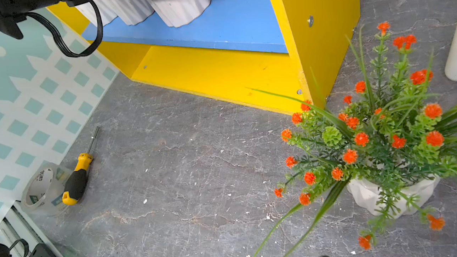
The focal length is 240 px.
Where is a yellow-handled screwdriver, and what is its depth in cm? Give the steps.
Position in the image: (75, 186)
Edge pixels: (69, 205), (94, 129)
Span in pixels = sqrt((94 - 69)^2 + (205 - 129)^2) = 80 px
Real span: about 17.6 cm
Depth = focal length * real span / span in pixels = 240 * 17.6 / 80 = 52.8 cm
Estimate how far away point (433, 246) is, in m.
0.24
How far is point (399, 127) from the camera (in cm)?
16.4
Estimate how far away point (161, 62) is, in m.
0.58
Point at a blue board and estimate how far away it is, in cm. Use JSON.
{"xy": [238, 24], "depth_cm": 29.7}
